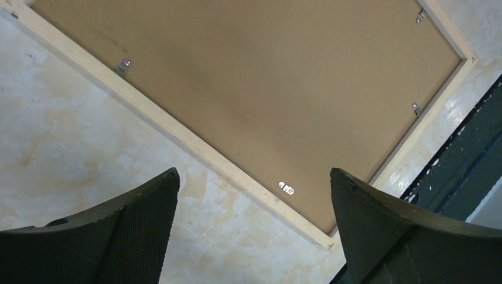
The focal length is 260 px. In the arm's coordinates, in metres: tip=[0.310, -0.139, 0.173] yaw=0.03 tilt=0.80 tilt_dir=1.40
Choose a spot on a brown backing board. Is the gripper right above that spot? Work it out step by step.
Brown backing board: at (292, 79)
Going straight down, the gripper lands at: (228, 146)
Error right in the picture: about 0.074 m
Error up in the picture: about 0.079 m
Picture right, in the arm's axes = (cos(yaw), sin(yaw)) = (cos(0.03), sin(0.03)) = (1.000, 0.030)
Picture up, in the arm's axes = (-sin(yaw), cos(yaw)) = (-0.030, 1.000)
Move = error right * picture right + error up * picture up = 0.074 * (1.000, 0.030) + 0.079 * (-0.030, 1.000) = (0.072, 0.081) m
New position = tip + move = (0.310, -0.139) + (0.072, 0.081) = (0.382, -0.058) m
Length of the move = sqrt(0.072^2 + 0.081^2) = 0.108 m
Lined up (within 0.02 m)? 0.108 >= 0.02, so no
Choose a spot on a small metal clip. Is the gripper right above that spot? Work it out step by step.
Small metal clip: at (124, 65)
Going straight down, the gripper lands at: (228, 146)
Error right in the picture: about -0.106 m
Error up in the picture: about 0.087 m
Picture right, in the arm's axes = (cos(yaw), sin(yaw)) = (cos(0.03), sin(0.03)) = (1.000, 0.030)
Picture up, in the arm's axes = (-sin(yaw), cos(yaw)) = (-0.030, 1.000)
Move = error right * picture right + error up * picture up = -0.106 * (1.000, 0.030) + 0.087 * (-0.030, 1.000) = (-0.109, 0.084) m
New position = tip + move = (0.310, -0.139) + (-0.109, 0.084) = (0.201, -0.055) m
Length of the move = sqrt((-0.109)^2 + 0.084^2) = 0.138 m
Lined up (within 0.02 m)? 0.138 >= 0.02, so no
